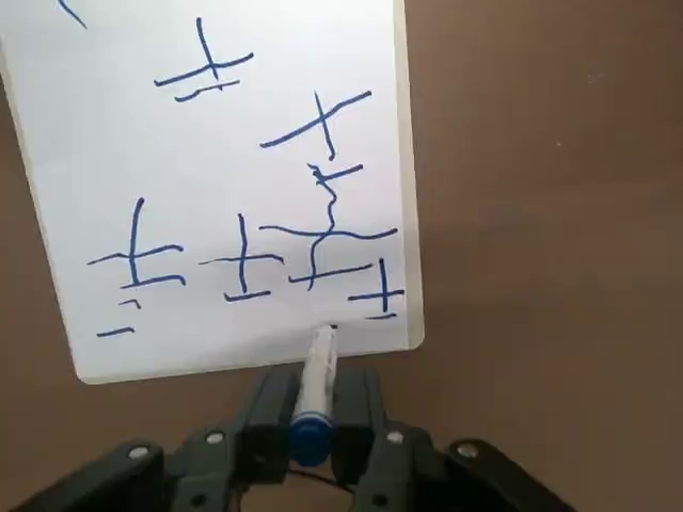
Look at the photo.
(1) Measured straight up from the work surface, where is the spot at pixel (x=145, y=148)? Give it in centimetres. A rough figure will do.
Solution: The spot at pixel (x=145, y=148) is 0 cm above the work surface.
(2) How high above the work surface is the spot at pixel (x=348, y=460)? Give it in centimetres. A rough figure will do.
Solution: The spot at pixel (x=348, y=460) is 15 cm above the work surface.
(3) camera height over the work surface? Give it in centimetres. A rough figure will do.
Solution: The camera is 25 cm above the work surface.
